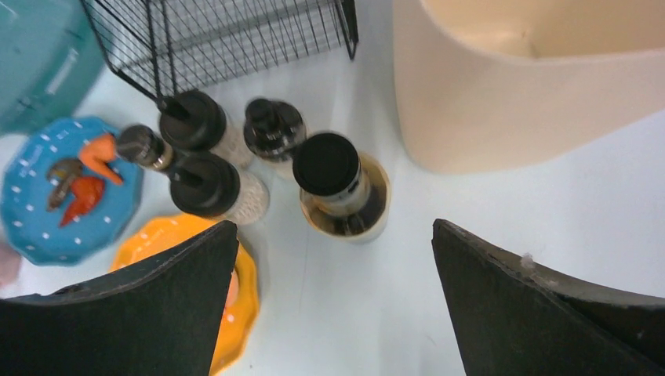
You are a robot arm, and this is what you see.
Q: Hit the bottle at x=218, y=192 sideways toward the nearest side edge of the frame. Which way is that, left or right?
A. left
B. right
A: A
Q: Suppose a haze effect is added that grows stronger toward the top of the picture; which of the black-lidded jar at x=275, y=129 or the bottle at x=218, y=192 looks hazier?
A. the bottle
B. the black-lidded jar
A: B
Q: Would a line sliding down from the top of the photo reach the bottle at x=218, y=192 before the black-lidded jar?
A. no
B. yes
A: A
